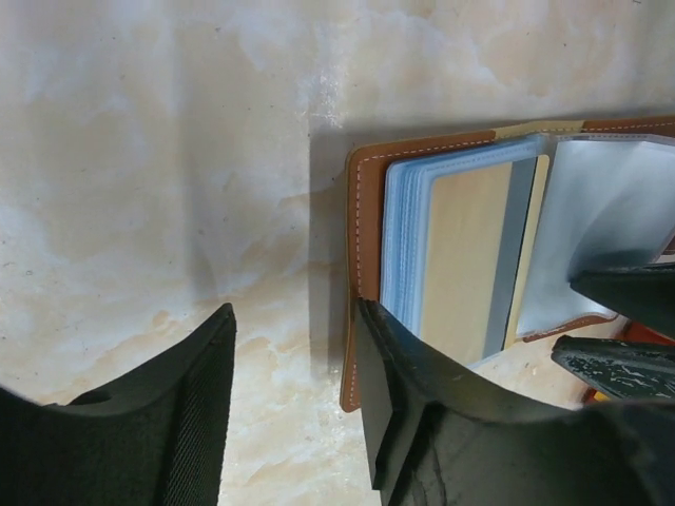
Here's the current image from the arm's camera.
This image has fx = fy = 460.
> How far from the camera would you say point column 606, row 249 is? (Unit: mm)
~199 mm.
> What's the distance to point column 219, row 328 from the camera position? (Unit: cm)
~11.6 cm.
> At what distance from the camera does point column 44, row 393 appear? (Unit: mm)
~144 mm.
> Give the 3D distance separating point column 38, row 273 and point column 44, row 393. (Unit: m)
~0.045 m.
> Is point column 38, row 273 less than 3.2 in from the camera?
No.
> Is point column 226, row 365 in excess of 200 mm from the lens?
No.
